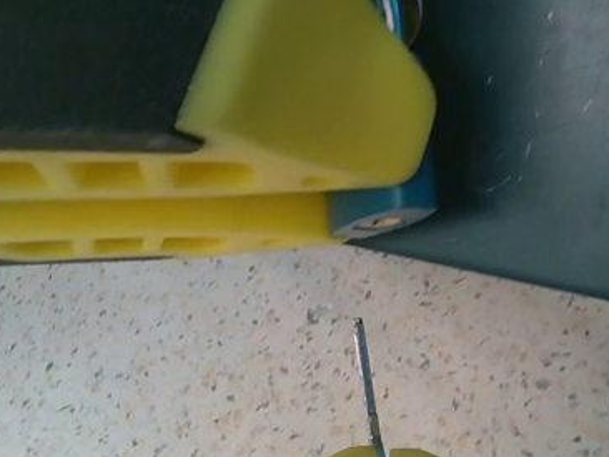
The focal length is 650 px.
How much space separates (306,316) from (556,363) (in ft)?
0.291

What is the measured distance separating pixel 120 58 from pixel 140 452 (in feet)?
0.621

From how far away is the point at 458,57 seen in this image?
0.358 feet

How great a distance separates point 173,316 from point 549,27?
19.7cm

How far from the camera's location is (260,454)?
0.206 meters

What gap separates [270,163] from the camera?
7.8cm

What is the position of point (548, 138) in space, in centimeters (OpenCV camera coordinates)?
(3.9, -1.4, 10.1)

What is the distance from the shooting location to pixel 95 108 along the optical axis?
2.54 inches

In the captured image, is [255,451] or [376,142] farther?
[255,451]

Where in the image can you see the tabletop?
(45,406)

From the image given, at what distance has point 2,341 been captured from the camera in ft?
0.969

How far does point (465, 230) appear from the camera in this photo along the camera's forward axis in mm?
112

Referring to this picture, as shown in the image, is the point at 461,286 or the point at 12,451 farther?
the point at 12,451

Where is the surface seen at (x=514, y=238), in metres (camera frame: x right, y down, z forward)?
(0.036, 0.002, 0.107)

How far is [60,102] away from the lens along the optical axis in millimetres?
64

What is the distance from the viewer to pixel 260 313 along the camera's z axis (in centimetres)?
24.4

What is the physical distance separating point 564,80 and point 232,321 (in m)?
0.173

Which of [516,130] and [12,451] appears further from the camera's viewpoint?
[12,451]
